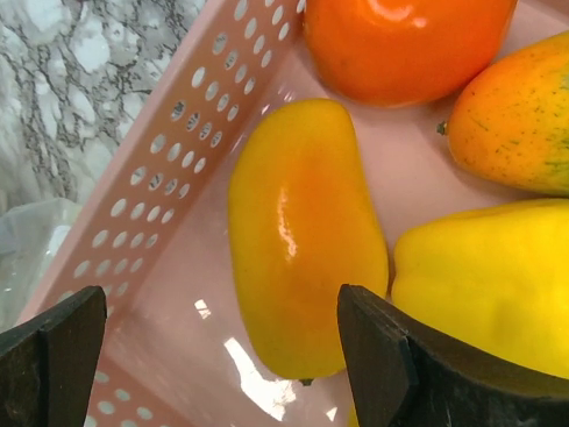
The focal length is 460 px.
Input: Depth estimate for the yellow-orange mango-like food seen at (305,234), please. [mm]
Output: Around 181 millimeters.
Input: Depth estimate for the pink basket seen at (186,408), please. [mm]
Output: Around 249 millimeters.
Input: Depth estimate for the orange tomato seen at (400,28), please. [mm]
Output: Around 172 millimeters.
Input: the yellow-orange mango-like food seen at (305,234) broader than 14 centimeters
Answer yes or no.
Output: No.
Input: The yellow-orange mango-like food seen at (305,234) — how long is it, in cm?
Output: Around 11.5 centimeters.
